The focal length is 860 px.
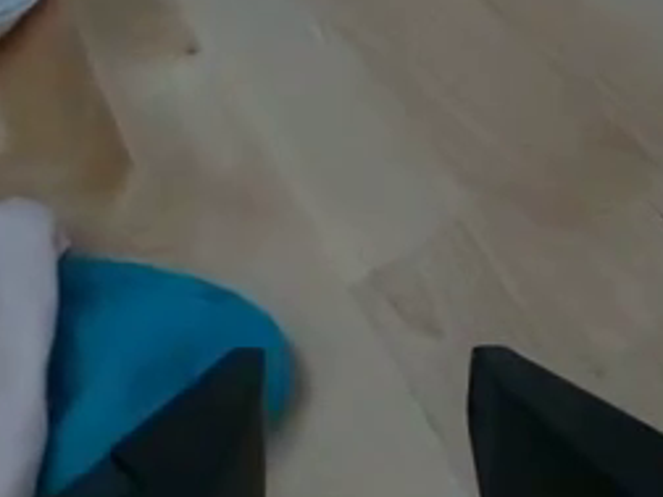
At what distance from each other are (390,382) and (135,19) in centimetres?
21.1

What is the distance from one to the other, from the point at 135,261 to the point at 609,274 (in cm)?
15.1

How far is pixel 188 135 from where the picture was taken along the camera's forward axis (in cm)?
31.2

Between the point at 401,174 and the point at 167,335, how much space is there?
8.7cm

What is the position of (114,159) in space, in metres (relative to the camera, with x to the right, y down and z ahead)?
(-0.082, -0.034, 0.320)

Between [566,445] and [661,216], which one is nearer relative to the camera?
[566,445]

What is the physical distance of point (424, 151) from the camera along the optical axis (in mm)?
269

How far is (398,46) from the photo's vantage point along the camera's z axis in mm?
298

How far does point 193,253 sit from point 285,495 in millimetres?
90

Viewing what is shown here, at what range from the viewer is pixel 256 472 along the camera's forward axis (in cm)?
9.4

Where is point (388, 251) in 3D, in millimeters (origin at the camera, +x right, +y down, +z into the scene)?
(16, 1, 254)

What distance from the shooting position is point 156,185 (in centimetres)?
30.4

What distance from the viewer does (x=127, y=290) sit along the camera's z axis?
0.861 ft

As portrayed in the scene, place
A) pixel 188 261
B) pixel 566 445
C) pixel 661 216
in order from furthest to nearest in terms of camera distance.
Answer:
pixel 188 261, pixel 661 216, pixel 566 445

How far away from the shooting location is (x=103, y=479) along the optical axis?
70 millimetres

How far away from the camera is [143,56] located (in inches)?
13.60

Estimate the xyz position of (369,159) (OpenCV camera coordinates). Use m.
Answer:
(0.012, -0.029, 0.276)

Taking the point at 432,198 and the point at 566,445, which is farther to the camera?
the point at 432,198

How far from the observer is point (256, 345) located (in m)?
0.238

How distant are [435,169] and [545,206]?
0.037m

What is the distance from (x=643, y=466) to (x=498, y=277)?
0.164m

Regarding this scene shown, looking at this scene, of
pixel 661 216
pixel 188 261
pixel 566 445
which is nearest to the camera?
pixel 566 445

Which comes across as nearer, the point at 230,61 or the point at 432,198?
the point at 432,198
